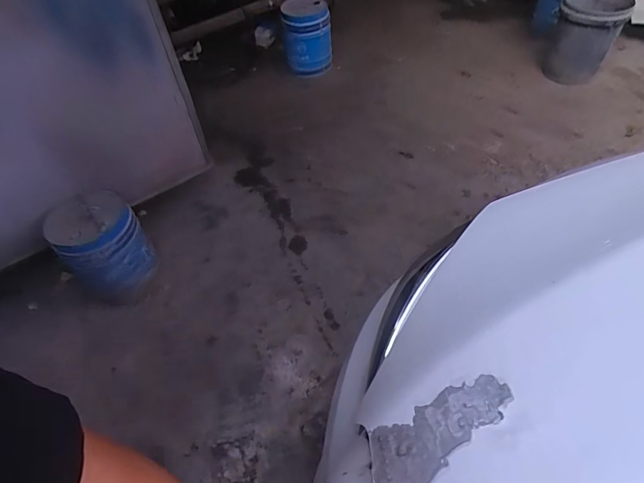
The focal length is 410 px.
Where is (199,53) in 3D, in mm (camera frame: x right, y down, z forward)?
(-759, -1168, 2542)

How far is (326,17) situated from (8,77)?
4.357 feet

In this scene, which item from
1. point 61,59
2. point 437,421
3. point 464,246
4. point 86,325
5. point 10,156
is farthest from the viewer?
point 86,325

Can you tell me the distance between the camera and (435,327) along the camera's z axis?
508 mm

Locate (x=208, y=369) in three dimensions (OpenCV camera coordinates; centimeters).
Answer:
(-38.7, 43.7, 139.6)

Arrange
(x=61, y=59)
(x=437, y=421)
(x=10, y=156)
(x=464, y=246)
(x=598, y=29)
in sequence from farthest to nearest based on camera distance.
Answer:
1. (x=598, y=29)
2. (x=10, y=156)
3. (x=61, y=59)
4. (x=464, y=246)
5. (x=437, y=421)

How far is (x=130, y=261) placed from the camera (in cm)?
140.4

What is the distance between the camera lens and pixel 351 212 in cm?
172.5

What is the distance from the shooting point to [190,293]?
1572mm

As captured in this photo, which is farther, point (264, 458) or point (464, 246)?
point (264, 458)

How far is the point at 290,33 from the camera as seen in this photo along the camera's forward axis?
204.9cm

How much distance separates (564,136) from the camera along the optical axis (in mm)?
1974

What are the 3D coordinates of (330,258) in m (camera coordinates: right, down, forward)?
(0.033, 0.068, 1.616)

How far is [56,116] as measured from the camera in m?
1.27

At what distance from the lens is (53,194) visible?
53.99 inches

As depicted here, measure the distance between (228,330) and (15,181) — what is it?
84.2 cm

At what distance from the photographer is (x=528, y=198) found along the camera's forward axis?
0.59 meters

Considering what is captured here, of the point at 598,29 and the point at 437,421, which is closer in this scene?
the point at 437,421

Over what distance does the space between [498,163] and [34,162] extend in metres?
1.81

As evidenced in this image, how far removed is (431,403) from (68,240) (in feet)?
4.26

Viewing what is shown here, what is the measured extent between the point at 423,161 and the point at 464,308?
1472 millimetres

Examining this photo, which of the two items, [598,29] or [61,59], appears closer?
[61,59]

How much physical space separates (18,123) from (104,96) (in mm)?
267
